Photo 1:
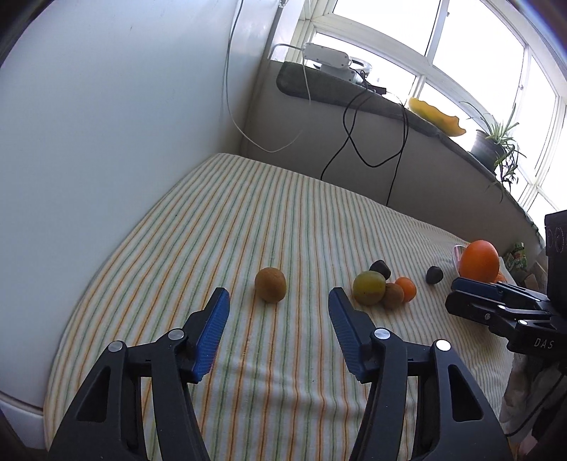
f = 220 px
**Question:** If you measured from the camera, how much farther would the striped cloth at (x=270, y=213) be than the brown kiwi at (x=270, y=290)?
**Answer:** About 4 inches.

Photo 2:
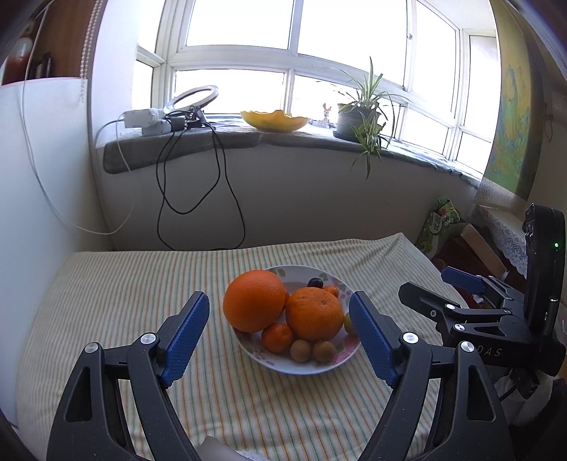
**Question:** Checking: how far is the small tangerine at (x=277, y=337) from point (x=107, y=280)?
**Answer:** Straight line: 12 inches.

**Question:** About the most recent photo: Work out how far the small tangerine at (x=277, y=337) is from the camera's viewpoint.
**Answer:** That's 9 inches.

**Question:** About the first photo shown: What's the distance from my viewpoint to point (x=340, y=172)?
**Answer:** That's 21 inches.

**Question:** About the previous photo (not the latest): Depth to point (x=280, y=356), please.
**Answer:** Roughly 5 inches from the viewpoint.

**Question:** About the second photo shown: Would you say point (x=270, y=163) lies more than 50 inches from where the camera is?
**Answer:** no

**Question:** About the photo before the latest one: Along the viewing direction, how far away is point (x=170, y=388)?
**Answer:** Maybe 2 inches.

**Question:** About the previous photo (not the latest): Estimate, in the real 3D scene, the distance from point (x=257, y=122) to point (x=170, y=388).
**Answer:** 21 inches or so.

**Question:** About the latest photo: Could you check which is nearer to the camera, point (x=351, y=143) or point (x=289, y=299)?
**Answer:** Pretty sure it's point (x=289, y=299).

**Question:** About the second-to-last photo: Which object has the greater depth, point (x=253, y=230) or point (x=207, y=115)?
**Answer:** Point (x=207, y=115) lies farther out.

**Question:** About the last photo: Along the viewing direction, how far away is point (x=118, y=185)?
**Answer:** Maybe 18 inches.

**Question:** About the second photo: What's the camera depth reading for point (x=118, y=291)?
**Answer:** It's 11 inches away.

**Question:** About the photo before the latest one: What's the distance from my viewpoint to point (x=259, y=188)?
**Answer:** About 11 inches.

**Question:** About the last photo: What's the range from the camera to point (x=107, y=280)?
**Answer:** About 12 inches from the camera.

